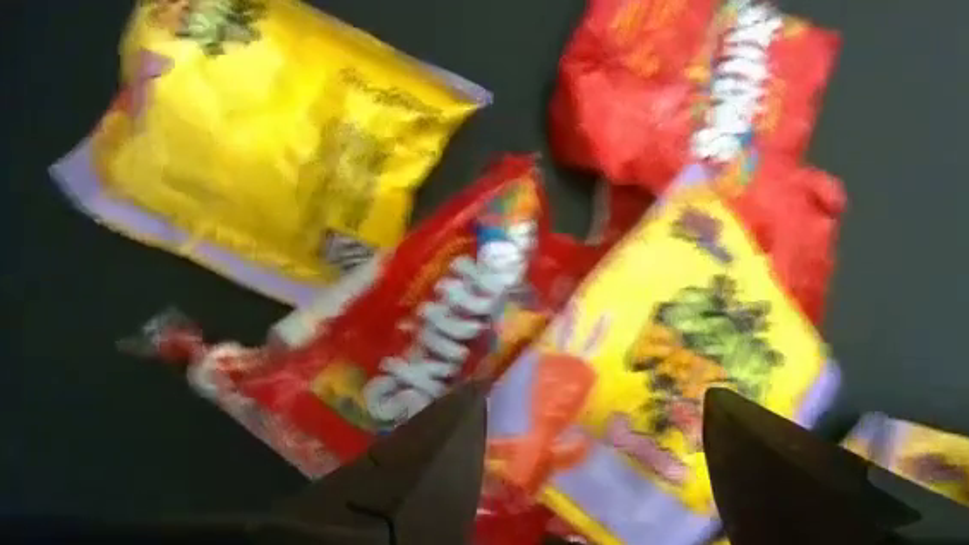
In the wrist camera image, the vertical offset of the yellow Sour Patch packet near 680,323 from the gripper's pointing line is 0.3 in up.
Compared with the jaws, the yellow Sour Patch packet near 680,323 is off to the right.
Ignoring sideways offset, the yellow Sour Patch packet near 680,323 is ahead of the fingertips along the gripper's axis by 0.9 in.
